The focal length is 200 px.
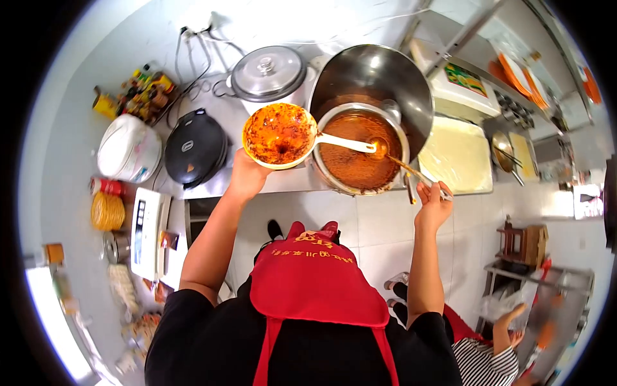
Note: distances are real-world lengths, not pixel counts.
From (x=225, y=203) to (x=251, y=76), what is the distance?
47.2 cm

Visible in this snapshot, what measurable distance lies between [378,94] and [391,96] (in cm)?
5.0

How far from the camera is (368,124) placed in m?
0.57

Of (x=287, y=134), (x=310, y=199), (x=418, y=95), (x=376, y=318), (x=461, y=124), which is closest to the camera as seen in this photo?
(x=376, y=318)

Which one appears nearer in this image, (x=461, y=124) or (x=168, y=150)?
(x=168, y=150)

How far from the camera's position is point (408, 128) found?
0.65m

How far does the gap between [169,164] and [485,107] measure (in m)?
1.32

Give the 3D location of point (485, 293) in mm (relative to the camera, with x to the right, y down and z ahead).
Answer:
(2097, 1134, 1624)

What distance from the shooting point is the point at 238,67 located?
0.51m

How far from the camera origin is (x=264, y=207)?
4.670 feet

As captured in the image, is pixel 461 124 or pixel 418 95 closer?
pixel 418 95

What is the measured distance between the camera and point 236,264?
54.35 inches

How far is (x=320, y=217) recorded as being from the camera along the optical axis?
1.45 metres

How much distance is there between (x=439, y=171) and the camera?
70.4cm

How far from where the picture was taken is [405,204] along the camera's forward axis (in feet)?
5.47

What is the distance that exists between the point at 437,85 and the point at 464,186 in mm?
461

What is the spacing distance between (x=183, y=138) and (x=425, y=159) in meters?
0.95

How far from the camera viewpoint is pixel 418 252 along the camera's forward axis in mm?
405

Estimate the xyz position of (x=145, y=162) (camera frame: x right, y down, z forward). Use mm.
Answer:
(-703, -165, 549)

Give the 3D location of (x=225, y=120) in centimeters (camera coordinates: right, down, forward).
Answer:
(-41.5, -36.6, 74.8)

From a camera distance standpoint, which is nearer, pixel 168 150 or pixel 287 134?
pixel 287 134

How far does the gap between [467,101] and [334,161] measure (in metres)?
0.61

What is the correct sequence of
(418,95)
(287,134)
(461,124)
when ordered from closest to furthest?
(287,134) → (418,95) → (461,124)
